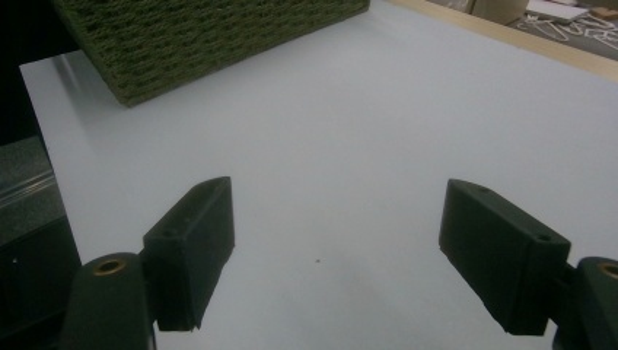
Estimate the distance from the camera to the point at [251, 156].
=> 28.2 cm
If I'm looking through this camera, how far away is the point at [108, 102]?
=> 34.6 cm
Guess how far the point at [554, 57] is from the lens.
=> 40.4 cm
